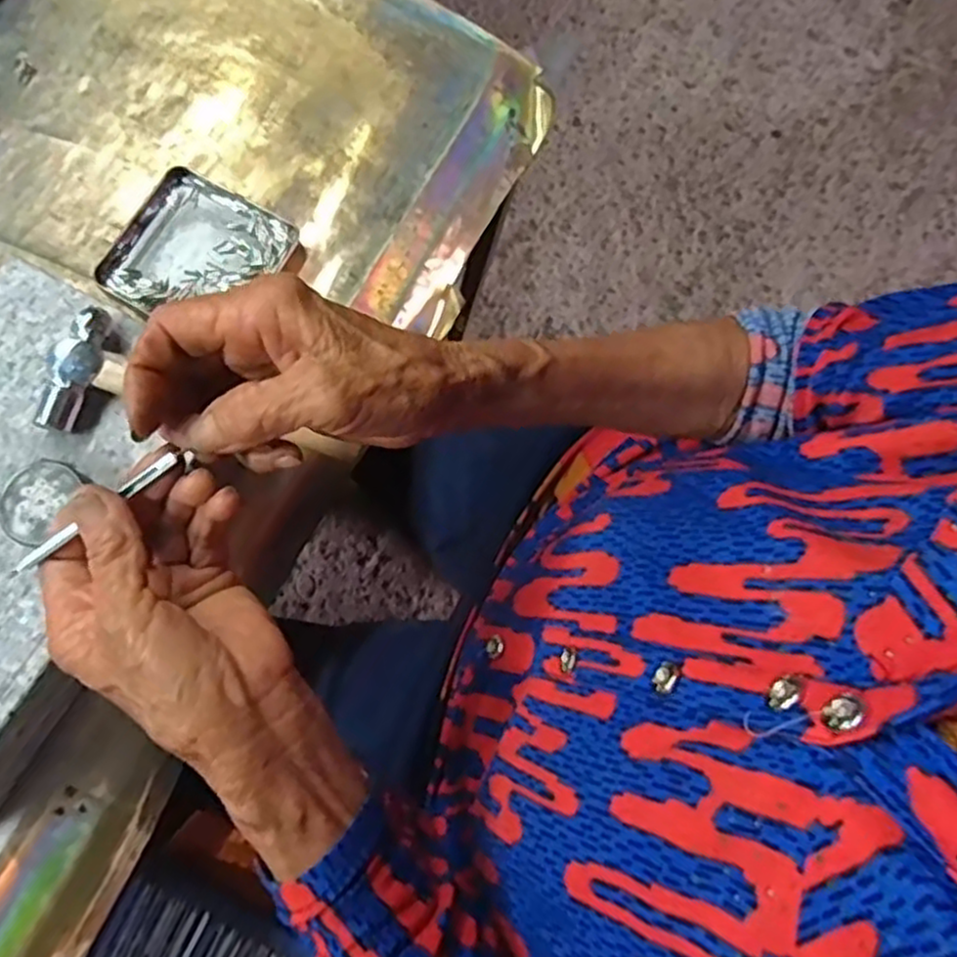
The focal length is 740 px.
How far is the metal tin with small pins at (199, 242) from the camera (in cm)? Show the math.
Edge pixels: (234, 193), (141, 319)
Actual size ≈ 9.8 cm
Size in pixels = √((234 - 141)² + (319 - 193)²) = 157 px
Distance from the camera = focal length · actual size / size in pixels = 740 · 9.8 / 157 = 46.2 cm
